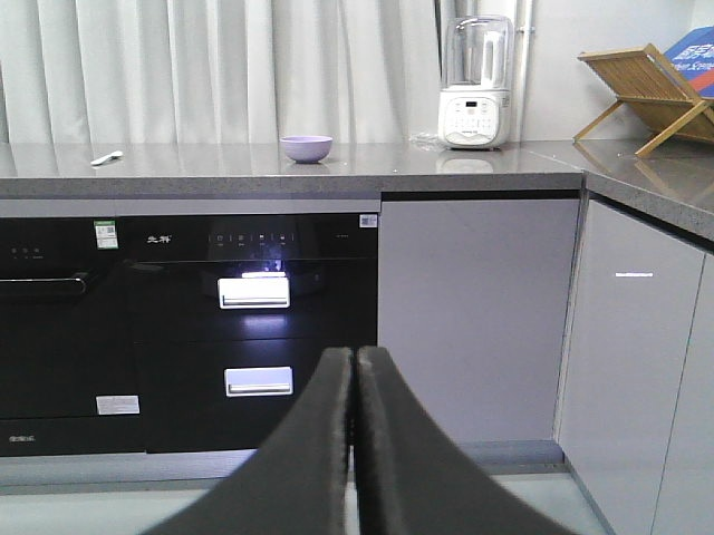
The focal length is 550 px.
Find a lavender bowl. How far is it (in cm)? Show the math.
Location: (307, 146)
Edge pixels: (283, 149), (330, 149)
Size in pixels = 330 − 283 = 47 px
Physical size ≈ 11.6 cm
Depth = focal length × physical size ÷ size in pixels = 550 × 11.6 ÷ 47 = 135.7 cm
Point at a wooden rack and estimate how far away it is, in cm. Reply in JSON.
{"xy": [646, 94], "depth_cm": 157.2}
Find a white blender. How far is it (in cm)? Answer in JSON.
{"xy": [478, 83], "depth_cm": 163.0}
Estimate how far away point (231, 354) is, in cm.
130.5
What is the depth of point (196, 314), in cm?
127.0
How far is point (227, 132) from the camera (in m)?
1.678
